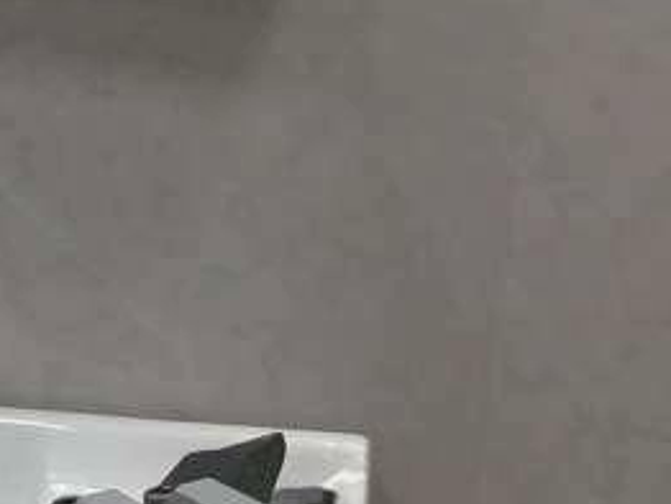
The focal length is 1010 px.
In this image, the depth of the spot at <572, 267> is roughly 73 cm.
Along the camera's viewing axis, the spot at <329, 1> is 70 cm out.
The photo places the spot at <152, 26> at a depth of 70 cm.
The depth of the spot at <226, 11> is 70 cm.
Looking through the camera, the spot at <37, 211> is about 72 cm away.
In this image, the depth of the spot at <331, 359> is roughly 74 cm.
The straight-line distance between the spot at <160, 425> and the spot at <329, 1> is 32 cm.
